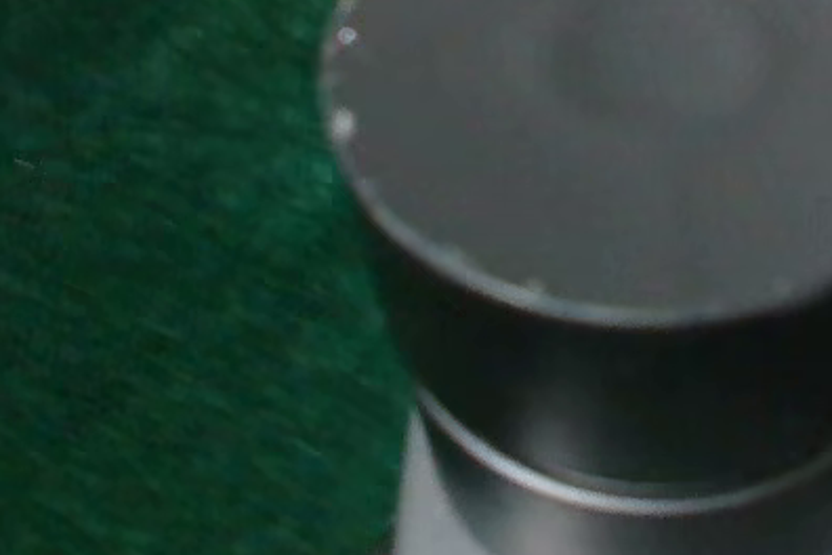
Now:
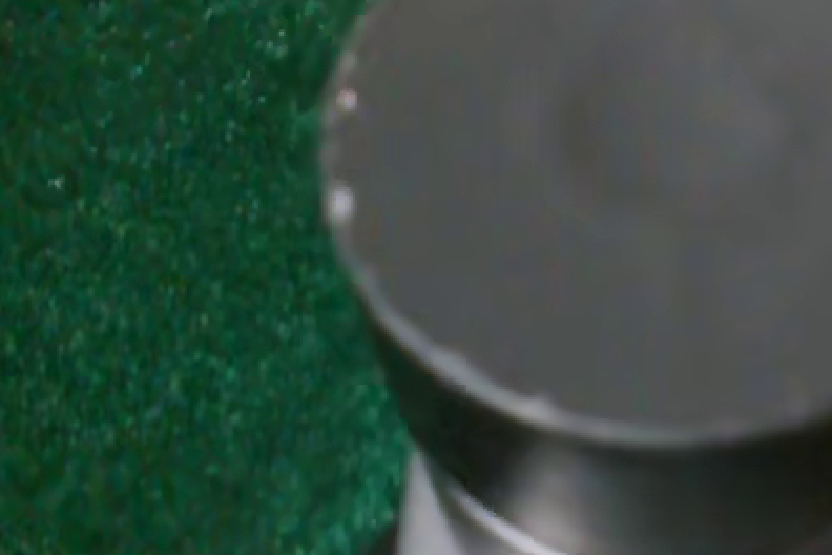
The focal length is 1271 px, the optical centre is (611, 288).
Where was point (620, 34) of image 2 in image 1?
moved
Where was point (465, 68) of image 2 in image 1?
moved
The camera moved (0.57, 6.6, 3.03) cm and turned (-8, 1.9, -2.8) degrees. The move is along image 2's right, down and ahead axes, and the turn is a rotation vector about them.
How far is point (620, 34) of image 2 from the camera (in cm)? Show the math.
In image 1: it moved, so can't triangulate
Depth by eye ≈ 7.3 cm
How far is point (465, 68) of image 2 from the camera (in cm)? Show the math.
In image 1: it moved, so can't triangulate
Depth by eye ≈ 7.1 cm
